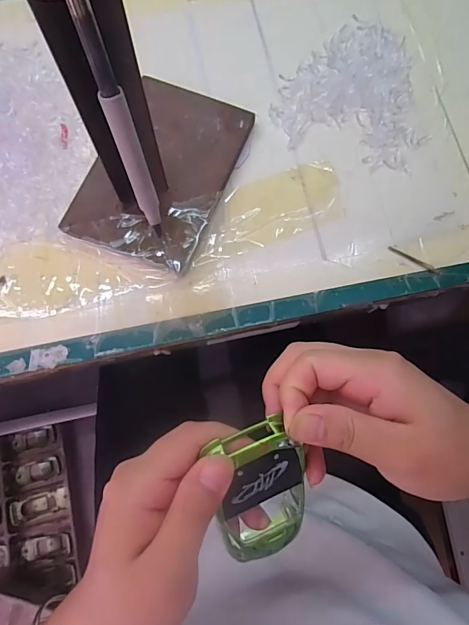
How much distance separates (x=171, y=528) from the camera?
0.17 meters

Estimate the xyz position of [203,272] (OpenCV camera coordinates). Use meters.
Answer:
(-0.023, -0.030, 0.303)

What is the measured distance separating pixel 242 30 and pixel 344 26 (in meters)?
0.09

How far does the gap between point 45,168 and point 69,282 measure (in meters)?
0.10

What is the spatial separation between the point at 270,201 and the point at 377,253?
9.3 centimetres

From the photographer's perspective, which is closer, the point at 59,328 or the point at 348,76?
the point at 59,328

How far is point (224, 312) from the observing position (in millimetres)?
300

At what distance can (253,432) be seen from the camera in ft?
0.65

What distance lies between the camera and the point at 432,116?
343mm

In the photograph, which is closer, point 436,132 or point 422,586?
point 422,586

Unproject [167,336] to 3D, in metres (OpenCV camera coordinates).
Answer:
(-0.049, 0.017, 0.294)

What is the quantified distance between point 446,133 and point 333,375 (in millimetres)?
269

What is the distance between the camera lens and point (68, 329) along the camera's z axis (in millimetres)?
294

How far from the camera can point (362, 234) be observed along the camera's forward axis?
317 mm

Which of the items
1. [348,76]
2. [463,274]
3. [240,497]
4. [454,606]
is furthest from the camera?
[348,76]

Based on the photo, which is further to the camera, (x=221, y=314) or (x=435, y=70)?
(x=435, y=70)

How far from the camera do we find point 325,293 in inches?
11.98

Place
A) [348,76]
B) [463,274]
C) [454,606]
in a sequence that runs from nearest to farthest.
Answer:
[454,606], [463,274], [348,76]

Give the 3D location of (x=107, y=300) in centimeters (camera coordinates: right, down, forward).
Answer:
(-9.4, -0.9, 30.0)

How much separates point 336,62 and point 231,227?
17.8 centimetres

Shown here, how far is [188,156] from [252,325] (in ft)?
0.47

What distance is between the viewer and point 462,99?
0.35 meters

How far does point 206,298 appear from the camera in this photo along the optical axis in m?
0.30
